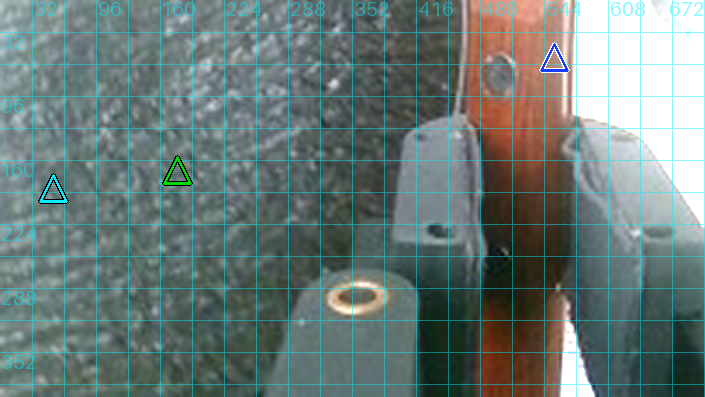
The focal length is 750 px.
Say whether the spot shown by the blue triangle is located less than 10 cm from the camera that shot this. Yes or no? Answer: Yes.
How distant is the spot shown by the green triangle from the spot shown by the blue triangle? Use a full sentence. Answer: The distance of the spot shown by the blue triangle from the spot shown by the green triangle is about 16.3 cm.
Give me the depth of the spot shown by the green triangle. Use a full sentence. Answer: The distance between the lens and the spot shown by the green triangle is 23.1 cm.
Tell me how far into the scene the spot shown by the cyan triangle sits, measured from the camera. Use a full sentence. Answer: The camera sees the spot shown by the cyan triangle at a depth of 25.1 cm.
